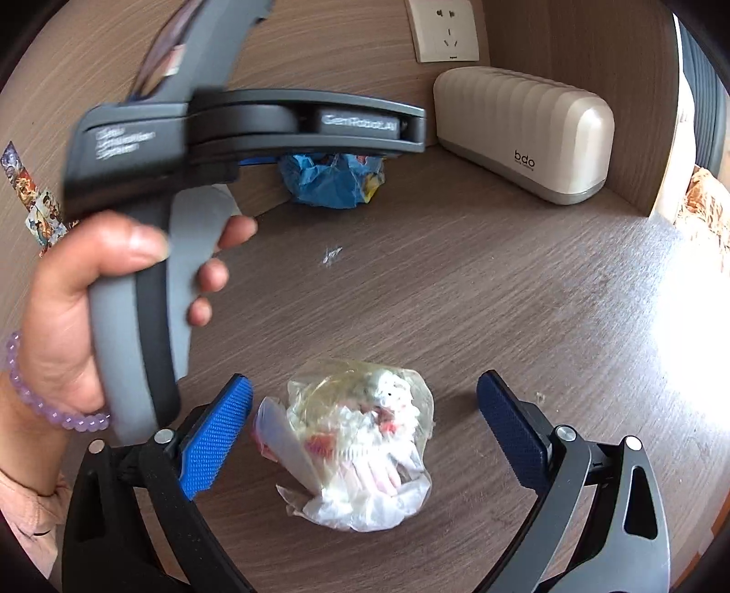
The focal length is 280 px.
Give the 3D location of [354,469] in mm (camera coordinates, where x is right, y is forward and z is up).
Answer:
(-3, 70, -49)

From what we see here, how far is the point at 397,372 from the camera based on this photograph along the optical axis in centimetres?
8.4

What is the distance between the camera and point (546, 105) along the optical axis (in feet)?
0.425

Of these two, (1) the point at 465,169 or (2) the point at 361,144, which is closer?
(2) the point at 361,144

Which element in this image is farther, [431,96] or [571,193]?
[431,96]

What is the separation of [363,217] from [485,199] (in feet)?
0.323

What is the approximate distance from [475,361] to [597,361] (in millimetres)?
69

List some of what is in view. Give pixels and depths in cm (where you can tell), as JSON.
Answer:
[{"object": "orange bedspread", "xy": [704, 195]}, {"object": "cream tissue box", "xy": [524, 132], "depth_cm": 15.9}, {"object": "tiny white scrap", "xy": [332, 255], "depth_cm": 18.9}, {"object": "blue snack bag", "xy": [332, 180], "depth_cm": 18.5}]

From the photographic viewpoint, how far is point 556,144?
0.461 feet

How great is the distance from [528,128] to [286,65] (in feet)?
0.650

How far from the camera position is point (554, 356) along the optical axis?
0.113 m

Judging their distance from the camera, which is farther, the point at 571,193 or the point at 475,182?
the point at 475,182

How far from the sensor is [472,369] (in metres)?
0.120

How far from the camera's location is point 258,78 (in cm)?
16.2

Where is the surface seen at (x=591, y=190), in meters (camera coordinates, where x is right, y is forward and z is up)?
(0.190, 0.164, 0.092)

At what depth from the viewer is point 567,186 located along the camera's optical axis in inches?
6.21

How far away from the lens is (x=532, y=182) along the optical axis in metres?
0.180

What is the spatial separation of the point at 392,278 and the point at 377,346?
4.5 centimetres
